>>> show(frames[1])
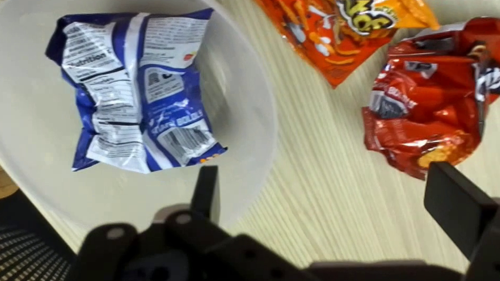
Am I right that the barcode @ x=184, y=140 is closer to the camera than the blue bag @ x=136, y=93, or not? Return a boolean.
false

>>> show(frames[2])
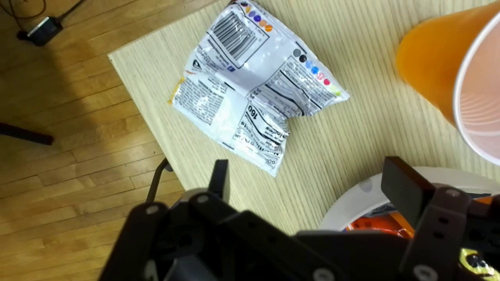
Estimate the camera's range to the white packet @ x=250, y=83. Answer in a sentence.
In this image, the depth of the white packet @ x=250, y=83 is roughly 217 millimeters.

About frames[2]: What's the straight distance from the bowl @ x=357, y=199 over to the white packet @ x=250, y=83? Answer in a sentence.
As the crow flies, the bowl @ x=357, y=199 to the white packet @ x=250, y=83 is 124 millimeters.

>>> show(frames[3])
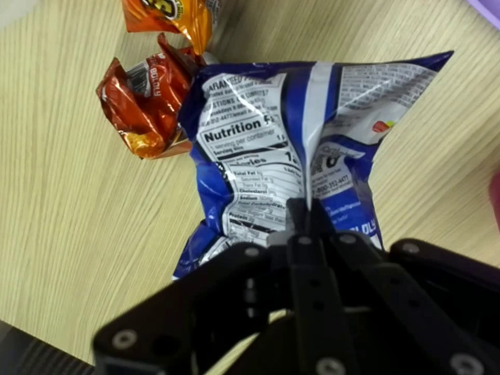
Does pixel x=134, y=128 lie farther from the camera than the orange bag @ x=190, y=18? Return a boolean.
true

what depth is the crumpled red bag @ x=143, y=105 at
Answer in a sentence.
In camera coordinates, the crumpled red bag @ x=143, y=105 has a depth of 284 millimeters.

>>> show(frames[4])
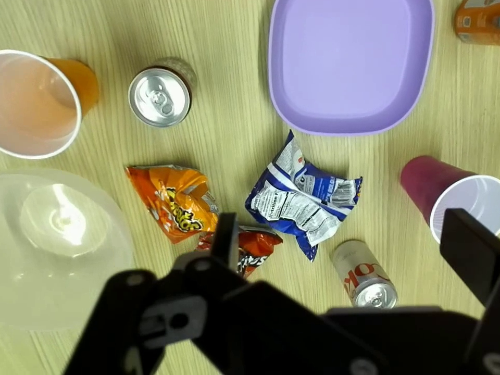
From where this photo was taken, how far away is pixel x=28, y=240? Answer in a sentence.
The range from the camera to pixel x=28, y=240 is 508 millimeters.

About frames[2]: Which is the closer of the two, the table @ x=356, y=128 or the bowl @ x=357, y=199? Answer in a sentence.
Measured from the camera, the closer of the table @ x=356, y=128 and the bowl @ x=357, y=199 is the bowl.

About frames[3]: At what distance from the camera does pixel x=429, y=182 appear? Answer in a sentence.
Measured from the camera, pixel x=429, y=182 is 331 millimeters away.

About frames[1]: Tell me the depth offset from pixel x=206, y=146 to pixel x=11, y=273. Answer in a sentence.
Pixel x=11, y=273 is farther from the camera than pixel x=206, y=146 by 330 millimeters.

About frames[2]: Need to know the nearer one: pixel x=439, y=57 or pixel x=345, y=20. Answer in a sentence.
Of pixel x=439, y=57 and pixel x=345, y=20, the lower depth value goes to pixel x=439, y=57.

